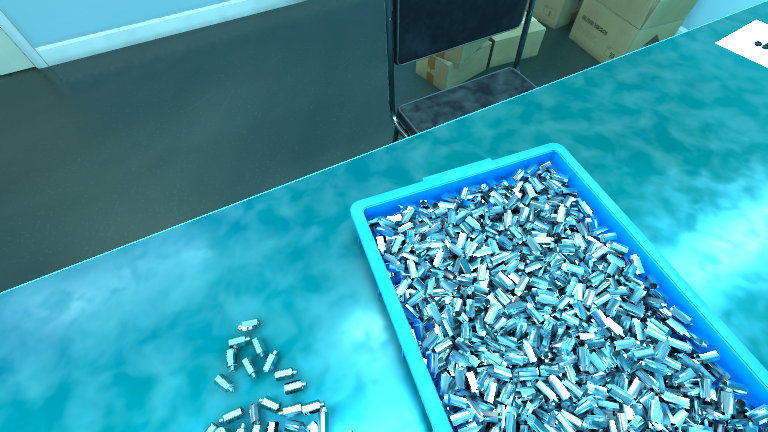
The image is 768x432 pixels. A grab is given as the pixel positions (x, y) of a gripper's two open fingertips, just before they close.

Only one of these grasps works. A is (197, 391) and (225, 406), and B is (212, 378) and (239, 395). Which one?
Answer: B

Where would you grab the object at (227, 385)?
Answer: [[213, 376], [241, 393]]

